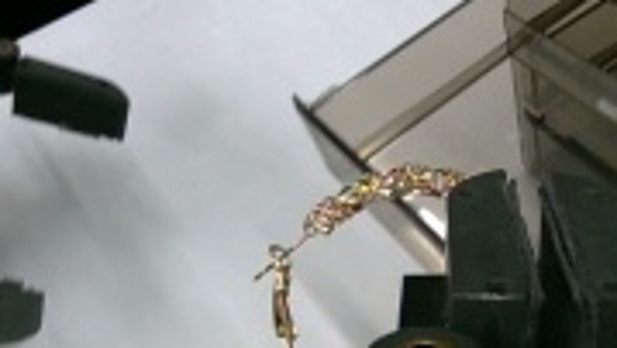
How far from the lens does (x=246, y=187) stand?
324 mm

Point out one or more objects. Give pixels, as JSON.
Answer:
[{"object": "gold bracelet", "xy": [322, 273]}]

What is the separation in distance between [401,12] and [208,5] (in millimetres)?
109

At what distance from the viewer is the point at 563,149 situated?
0.23 m

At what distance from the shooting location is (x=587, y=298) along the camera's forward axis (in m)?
0.07

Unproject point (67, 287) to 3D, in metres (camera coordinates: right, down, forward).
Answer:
(-0.092, 0.045, 0.315)

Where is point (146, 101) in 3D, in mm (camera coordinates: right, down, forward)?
(-75, -34, 380)

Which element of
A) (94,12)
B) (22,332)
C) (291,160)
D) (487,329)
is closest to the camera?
(487,329)

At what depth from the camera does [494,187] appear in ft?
0.33

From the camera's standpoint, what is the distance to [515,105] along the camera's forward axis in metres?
0.24

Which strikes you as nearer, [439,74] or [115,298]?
[439,74]

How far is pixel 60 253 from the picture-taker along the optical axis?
0.33 m

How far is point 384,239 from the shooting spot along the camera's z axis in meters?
0.28

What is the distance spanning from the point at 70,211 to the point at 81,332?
6.4cm

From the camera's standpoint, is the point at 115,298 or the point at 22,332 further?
the point at 115,298

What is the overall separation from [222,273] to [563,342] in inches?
8.97

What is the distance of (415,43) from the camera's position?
0.656 feet

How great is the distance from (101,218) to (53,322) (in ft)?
0.16
